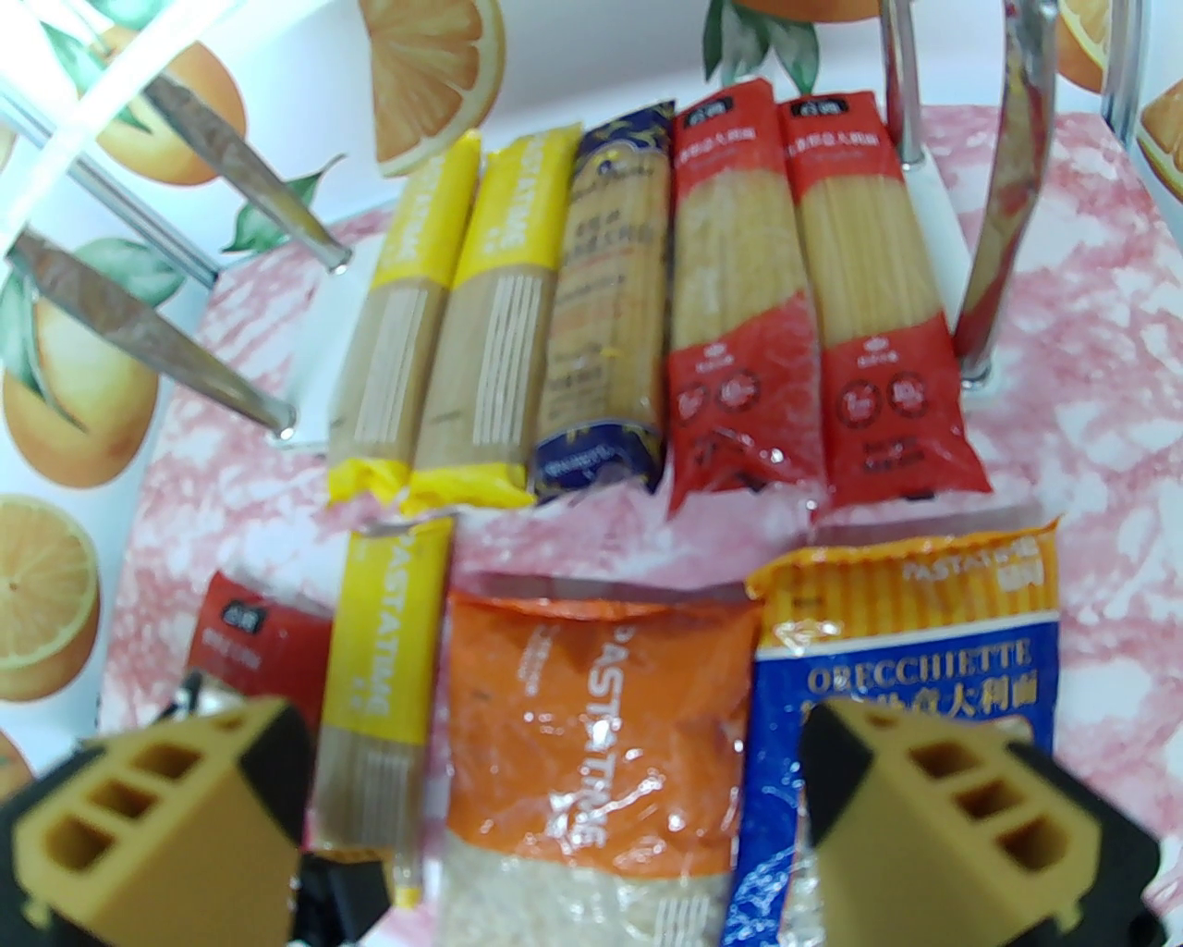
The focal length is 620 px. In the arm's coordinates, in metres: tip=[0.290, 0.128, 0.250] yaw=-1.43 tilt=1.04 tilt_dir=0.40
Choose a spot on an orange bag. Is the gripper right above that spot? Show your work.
Orange bag: at (597, 725)
Where the gripper would land: (739, 748)
Gap right in the picture ≈ -0.066 m
Gap up in the picture ≈ 0.017 m
Picture right, in the arm's axes = (cos(yaw), sin(yaw)) = (cos(-1.43), sin(-1.43)) = (0.140, -0.990)
Picture up, in the arm's axes = (-sin(yaw), cos(yaw)) = (0.990, 0.140)
Move = gap right × picture right + gap up × picture up = -0.066 × (0.140, -0.990) + 0.017 × (0.990, 0.140) = (0.008, 0.068) m
New position = tip + move = (0.290, 0.128) + (0.008, 0.068) = (0.298, 0.196) m
Distance to move = √(0.008² + 0.068²) = 0.068 m
Lined up (within 0.02 m)? 0.068 ≥ 0.02, so no
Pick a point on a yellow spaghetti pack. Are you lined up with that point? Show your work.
Yellow spaghetti pack: at (392, 350)
Where the gripper would land: (739, 748)
Gap right in the picture ≈ -0.167 m
Gap up in the picture ≈ 0.231 m
Picture right, in the arm's axes = (cos(yaw), sin(yaw)) = (cos(-1.43), sin(-1.43)) = (0.140, -0.990)
Picture up, in the arm's axes = (-sin(yaw), cos(yaw)) = (0.990, 0.140)
Move = gap right × picture right + gap up × picture up = -0.167 × (0.140, -0.990) + 0.231 × (0.990, 0.140) = (0.205, 0.198) m
New position = tip + move = (0.290, 0.128) + (0.205, 0.198) = (0.495, 0.326) m
Distance to move = √(0.205² + 0.198²) = 0.285 m
Lined up (within 0.02 m)? 0.285 ≥ 0.02, so no
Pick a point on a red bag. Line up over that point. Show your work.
Red bag: at (893, 425)
Where the gripper would land: (739, 748)
Gap right in the picture ≈ 0.089 m
Gap up in the picture ≈ 0.116 m
Picture right, in the arm's axes = (cos(yaw), sin(yaw)) = (cos(-1.43), sin(-1.43)) = (0.140, -0.990)
Picture up, in the arm's axes = (-sin(yaw), cos(yaw)) = (0.990, 0.140)
Move = gap right × picture right + gap up × picture up = 0.089 × (0.140, -0.990) + 0.116 × (0.990, 0.140) = (0.127, -0.072) m
New position = tip + move = (0.290, 0.128) + (0.127, -0.072) = (0.417, 0.056) m
Distance to move = √(0.127² + (-0.072)²) = 0.146 m
Lined up before the move (within 0.02 m)? 0.146 ≥ 0.02, so no
